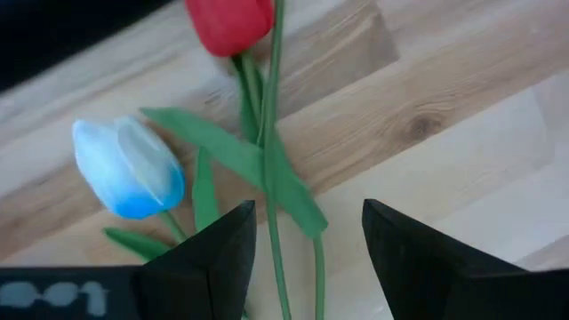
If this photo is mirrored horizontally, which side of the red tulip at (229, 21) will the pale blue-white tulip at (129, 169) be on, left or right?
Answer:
right
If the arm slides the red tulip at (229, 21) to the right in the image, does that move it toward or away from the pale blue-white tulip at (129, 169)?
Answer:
away from
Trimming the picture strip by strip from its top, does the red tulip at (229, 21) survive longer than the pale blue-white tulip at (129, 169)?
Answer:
no
